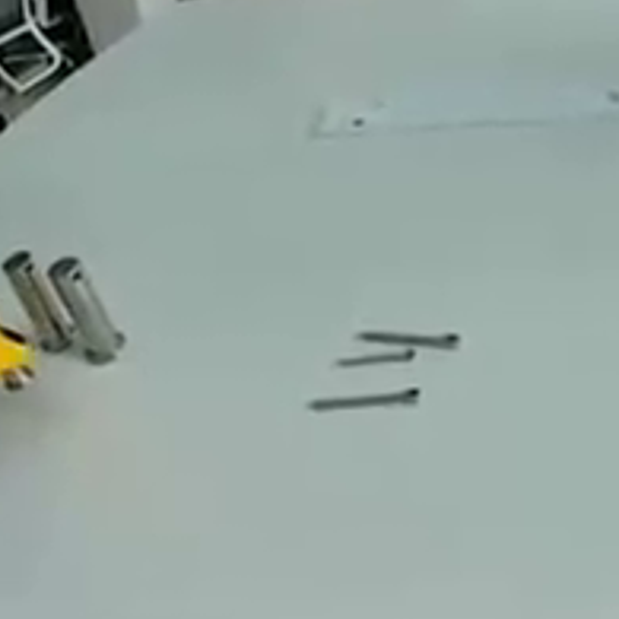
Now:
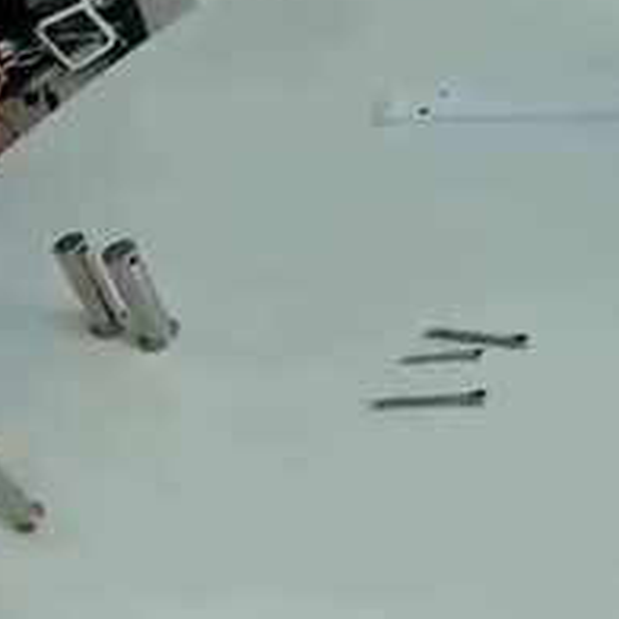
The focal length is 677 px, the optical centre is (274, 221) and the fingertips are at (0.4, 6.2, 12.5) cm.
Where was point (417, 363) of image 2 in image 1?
[351, 365]
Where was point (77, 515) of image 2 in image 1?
[30, 527]
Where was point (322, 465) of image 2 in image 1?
[264, 467]
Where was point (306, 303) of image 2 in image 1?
[246, 311]
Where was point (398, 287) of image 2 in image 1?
[334, 293]
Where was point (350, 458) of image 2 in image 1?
[295, 463]
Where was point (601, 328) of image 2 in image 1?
[537, 324]
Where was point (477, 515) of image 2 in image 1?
[416, 510]
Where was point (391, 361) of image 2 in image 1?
[327, 364]
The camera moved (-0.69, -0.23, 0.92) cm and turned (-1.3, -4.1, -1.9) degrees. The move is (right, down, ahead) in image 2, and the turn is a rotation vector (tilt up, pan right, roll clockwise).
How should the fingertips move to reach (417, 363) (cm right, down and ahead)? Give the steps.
Match in image 1: (351, 365)
Lens distortion: too large to triangulate
Depth by eye ≈ 32.0 cm
Right of the camera ≈ 7.0 cm
Down from the camera ≈ 6.9 cm
Offset = (right, down, depth) - fingertips = (7.0, 6.9, 32.0) - (0.4, 6.2, 12.5) = (6.6, 0.7, 19.5) cm
Would closing now pinch that exact spot? no
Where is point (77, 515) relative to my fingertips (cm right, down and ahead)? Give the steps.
Match in image 1: (30, 527)
Lens distortion: too large to triangulate
Depth by eye ≈ 28.8 cm
Right of the camera ≈ -9.3 cm
Down from the camera ≈ 13.9 cm
Offset = (right, down, depth) - fingertips = (-9.3, 13.9, 28.8) - (0.4, 6.2, 12.5) = (-9.7, 7.7, 16.3) cm
Would closing now pinch that exact spot? no
